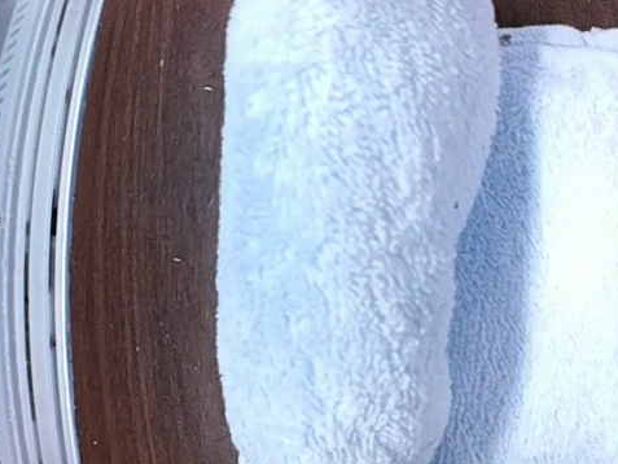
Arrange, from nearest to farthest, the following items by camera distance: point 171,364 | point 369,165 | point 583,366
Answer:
1. point 369,165
2. point 583,366
3. point 171,364

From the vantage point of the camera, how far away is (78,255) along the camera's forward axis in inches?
7.25

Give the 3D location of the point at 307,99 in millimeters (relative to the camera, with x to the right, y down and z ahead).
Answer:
(0, -23, 73)

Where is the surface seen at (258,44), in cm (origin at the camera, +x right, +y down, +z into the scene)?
(-1.0, -3.5, 7.7)

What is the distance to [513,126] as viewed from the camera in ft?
0.338

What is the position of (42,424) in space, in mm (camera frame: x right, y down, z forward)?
(-149, 103, 195)

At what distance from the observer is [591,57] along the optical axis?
0.308 ft

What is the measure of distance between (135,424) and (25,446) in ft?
0.383

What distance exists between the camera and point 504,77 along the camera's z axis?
4.12 inches

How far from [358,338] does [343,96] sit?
0.041 m

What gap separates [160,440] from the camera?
0.504ft

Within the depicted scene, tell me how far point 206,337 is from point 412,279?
9.5 cm

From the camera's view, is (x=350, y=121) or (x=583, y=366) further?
(x=583, y=366)

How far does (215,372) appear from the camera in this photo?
5.63 inches

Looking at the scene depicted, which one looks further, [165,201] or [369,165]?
[165,201]

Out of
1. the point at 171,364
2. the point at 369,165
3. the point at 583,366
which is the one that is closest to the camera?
the point at 369,165

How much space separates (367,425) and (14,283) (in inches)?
8.86

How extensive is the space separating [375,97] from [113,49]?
0.557ft

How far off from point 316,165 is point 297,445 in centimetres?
4.8

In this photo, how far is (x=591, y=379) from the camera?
0.299 feet

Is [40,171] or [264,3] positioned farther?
[40,171]

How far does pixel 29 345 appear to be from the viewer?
0.201 m

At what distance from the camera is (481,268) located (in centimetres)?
10.5
